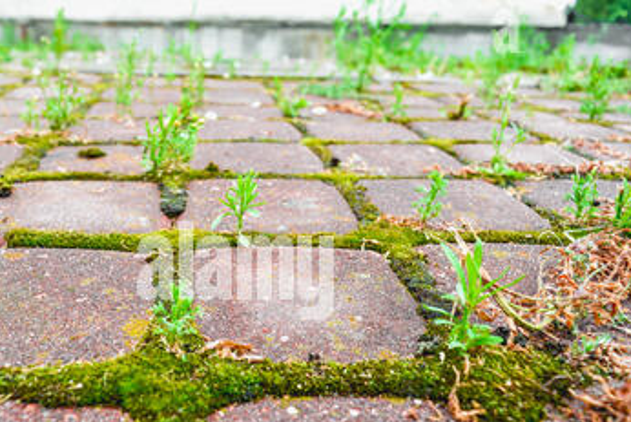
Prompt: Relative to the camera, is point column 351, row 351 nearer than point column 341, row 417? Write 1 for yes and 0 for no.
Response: 0

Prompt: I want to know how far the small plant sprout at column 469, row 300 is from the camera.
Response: 235 millimeters

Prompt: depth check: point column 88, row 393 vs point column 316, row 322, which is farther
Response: point column 316, row 322

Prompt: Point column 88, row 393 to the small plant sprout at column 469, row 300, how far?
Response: 141 millimeters

